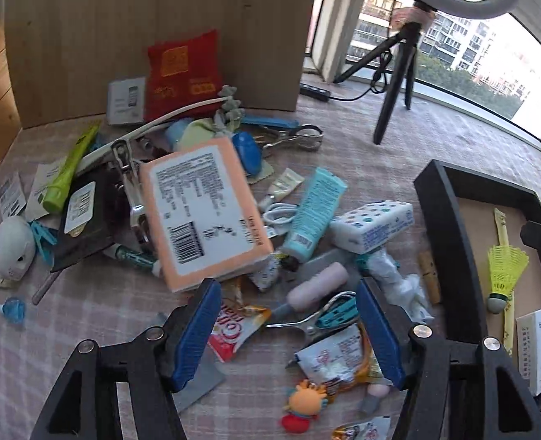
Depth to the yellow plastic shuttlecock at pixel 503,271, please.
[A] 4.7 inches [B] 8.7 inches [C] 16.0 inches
[B]
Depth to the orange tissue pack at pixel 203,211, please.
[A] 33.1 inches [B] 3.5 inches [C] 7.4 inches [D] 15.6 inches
[C]
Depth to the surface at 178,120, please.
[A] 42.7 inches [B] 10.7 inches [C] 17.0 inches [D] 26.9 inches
[B]
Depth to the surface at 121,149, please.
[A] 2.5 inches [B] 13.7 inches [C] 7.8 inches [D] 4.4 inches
[C]
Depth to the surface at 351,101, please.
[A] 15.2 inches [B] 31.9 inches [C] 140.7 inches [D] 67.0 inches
[A]
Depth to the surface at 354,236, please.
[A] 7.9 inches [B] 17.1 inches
[A]
